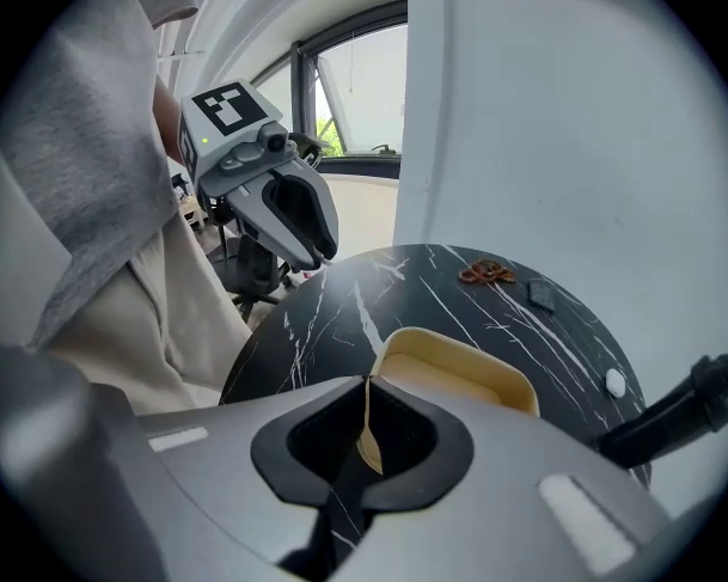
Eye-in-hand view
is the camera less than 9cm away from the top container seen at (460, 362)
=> No
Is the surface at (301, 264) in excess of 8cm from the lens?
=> Yes
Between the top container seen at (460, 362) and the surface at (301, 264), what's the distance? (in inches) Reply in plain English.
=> The estimated distance from the surface at (301, 264) to the top container seen at (460, 362) is 6.8in.
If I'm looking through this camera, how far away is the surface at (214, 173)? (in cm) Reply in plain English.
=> Relative to the camera, the surface at (214, 173) sits at a depth of 11.1cm.
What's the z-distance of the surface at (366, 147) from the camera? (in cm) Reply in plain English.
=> The surface at (366, 147) appears at a camera distance of 110.0cm.
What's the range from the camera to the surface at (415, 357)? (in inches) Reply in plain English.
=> Looking through the camera, the surface at (415, 357) is about 6.4in away.
